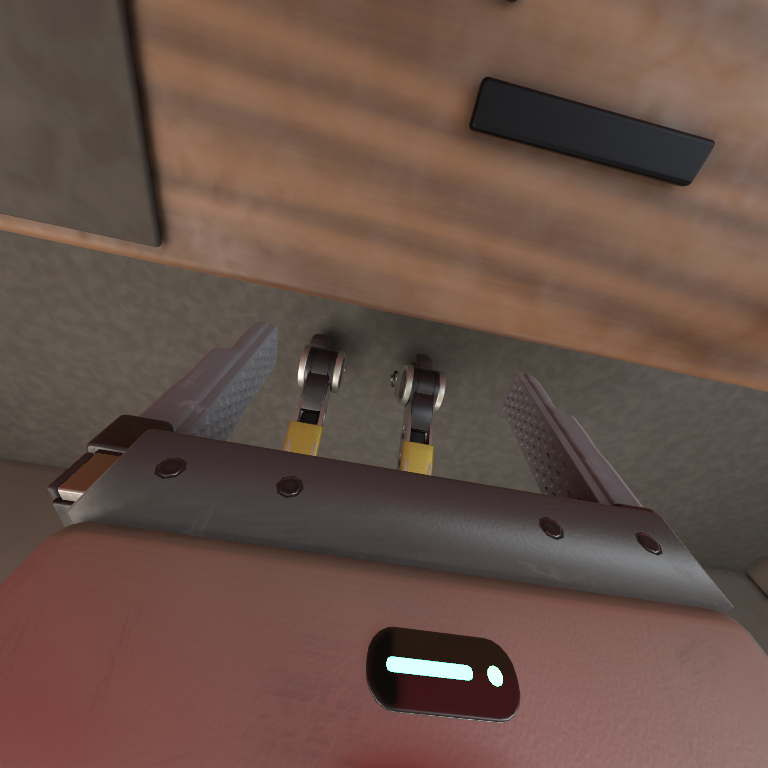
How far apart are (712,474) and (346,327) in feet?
5.960

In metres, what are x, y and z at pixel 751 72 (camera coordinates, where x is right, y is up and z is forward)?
(0.254, 0.216, 0.223)

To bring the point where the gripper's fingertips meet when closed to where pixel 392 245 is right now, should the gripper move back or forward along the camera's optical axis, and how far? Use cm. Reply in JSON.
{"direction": "forward", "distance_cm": 13.6}

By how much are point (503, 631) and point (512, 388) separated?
0.121m

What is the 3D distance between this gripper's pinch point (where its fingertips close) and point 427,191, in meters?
0.191

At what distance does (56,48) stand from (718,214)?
1.678ft

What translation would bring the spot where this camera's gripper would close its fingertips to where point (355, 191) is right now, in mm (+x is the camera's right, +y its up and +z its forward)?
(-29, 152, 114)

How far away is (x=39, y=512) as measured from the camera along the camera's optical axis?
1.408 m

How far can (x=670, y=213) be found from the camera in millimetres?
269

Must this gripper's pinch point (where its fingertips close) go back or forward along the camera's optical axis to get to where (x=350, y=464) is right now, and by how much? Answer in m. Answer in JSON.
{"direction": "back", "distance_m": 0.087}

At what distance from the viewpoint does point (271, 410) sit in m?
1.374

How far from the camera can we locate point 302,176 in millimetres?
262

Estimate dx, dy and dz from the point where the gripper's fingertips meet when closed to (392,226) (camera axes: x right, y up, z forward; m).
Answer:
(0.002, 0.129, 0.128)

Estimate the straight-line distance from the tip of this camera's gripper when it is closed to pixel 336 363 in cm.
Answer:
56.7

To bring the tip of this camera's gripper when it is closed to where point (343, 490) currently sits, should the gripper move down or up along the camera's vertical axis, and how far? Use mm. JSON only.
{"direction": "down", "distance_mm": 28}

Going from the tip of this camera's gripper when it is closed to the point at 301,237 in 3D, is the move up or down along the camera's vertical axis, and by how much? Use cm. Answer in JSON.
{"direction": "up", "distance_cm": 12.3}

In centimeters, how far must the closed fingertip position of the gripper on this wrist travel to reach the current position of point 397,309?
18.1

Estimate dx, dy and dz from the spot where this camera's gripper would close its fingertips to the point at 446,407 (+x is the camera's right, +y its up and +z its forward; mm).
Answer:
(255, -106, 1188)

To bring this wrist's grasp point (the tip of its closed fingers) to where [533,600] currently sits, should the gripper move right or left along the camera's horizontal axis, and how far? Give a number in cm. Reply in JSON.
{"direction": "right", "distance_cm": 1.7}

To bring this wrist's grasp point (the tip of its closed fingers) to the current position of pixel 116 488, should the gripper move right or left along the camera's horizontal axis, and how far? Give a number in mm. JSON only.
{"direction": "left", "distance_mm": 48}
